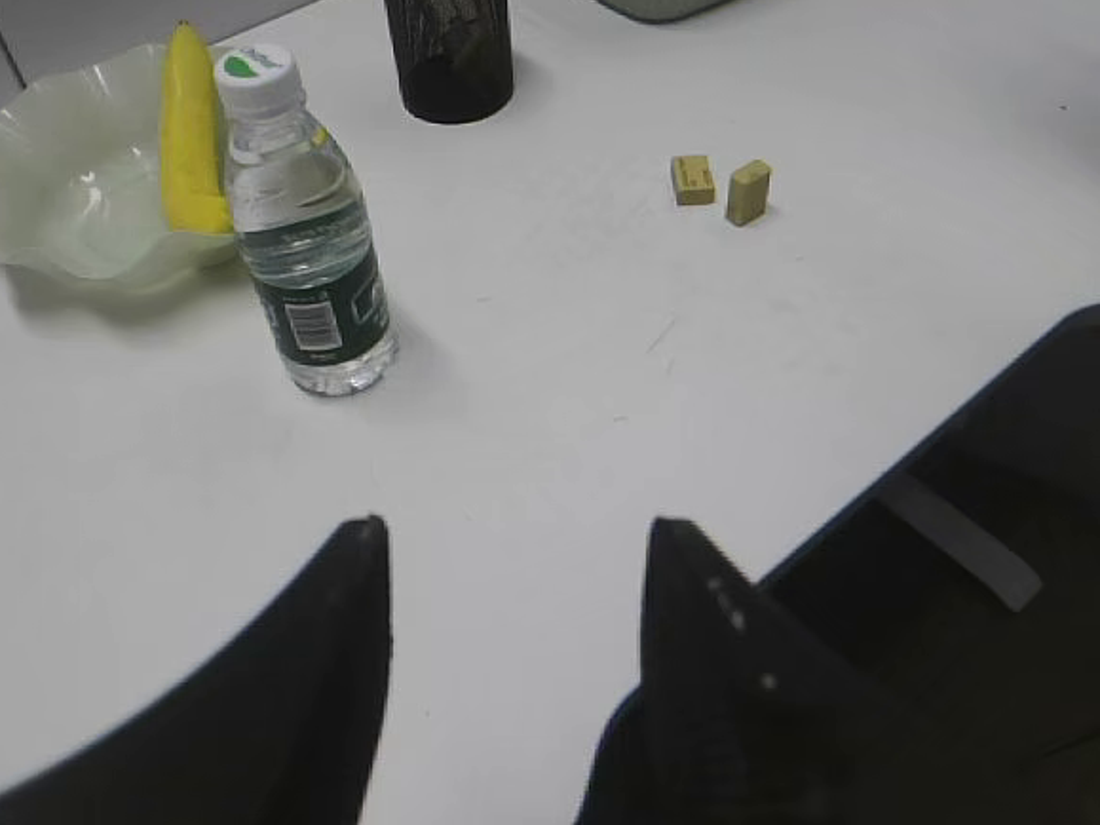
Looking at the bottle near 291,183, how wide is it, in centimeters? About 5.5 centimeters across.
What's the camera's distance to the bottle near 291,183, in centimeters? About 38.0 centimeters.
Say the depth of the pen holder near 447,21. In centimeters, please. About 56.9 centimeters.
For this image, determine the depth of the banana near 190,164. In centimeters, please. About 54.7 centimeters.
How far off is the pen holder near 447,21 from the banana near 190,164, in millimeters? It's about 175 millimeters.
